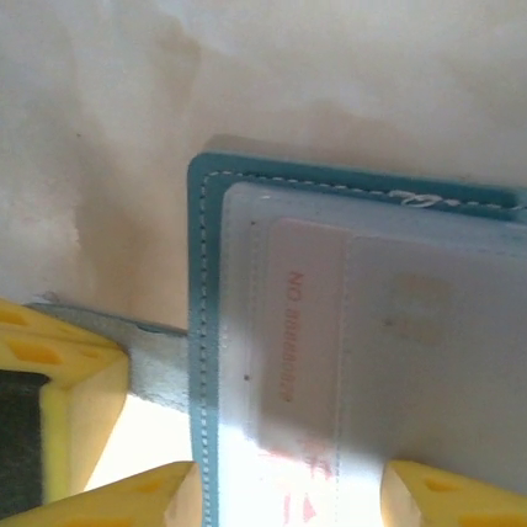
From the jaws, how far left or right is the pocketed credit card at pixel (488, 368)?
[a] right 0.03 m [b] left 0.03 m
[a]

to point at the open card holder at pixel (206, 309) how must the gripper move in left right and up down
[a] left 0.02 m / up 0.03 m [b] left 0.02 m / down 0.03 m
[a]

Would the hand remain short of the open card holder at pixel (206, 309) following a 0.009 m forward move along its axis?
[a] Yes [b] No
[a]

